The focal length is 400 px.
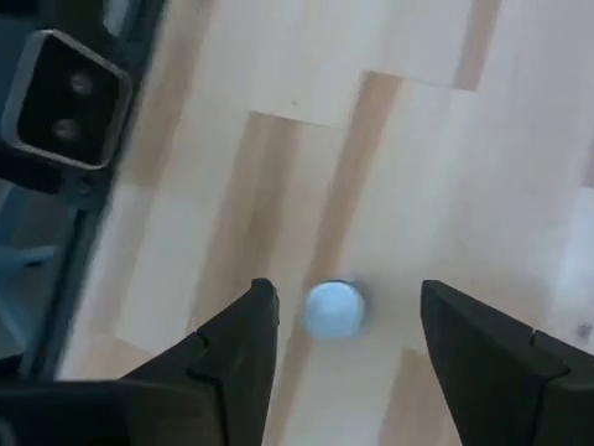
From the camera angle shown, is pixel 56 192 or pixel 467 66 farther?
pixel 56 192

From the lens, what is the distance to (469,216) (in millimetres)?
147

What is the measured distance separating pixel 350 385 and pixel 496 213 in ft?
0.277

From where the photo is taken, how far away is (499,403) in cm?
6.8

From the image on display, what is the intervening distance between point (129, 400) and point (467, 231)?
13.5 centimetres

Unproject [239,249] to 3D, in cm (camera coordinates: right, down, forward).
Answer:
(-2.4, 1.1, 16.8)

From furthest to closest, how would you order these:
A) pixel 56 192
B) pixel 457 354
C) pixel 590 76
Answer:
pixel 56 192 → pixel 590 76 → pixel 457 354

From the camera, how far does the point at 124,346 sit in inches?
6.98

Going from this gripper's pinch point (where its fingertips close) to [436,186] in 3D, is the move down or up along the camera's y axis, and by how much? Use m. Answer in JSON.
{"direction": "up", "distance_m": 0.034}

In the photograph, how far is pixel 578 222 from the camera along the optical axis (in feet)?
0.450

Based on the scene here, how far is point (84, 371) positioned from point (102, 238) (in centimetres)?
5.9

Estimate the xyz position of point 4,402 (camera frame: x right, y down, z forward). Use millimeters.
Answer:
(-26, 16, 36)

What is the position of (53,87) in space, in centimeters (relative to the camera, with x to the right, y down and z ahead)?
(-8.7, -4.8, 14.7)

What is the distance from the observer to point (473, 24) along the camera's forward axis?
153 mm

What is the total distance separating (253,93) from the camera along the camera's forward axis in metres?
0.173

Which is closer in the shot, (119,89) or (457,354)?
(457,354)

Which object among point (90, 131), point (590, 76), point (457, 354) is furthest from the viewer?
point (90, 131)

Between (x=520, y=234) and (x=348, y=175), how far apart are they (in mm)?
67

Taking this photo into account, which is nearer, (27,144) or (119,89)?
(27,144)

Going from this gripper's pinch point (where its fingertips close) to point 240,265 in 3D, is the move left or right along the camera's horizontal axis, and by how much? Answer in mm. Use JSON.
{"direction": "left", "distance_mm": 38}

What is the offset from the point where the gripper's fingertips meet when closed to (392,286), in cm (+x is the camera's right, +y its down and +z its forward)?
(2.2, 0.4, 4.3)

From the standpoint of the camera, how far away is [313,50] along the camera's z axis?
0.551ft

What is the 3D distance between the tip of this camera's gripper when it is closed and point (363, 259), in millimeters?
48

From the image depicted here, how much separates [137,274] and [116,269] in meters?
0.011

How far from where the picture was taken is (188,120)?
17.9 cm

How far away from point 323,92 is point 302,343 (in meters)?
0.102

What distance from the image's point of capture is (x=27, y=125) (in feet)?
0.465
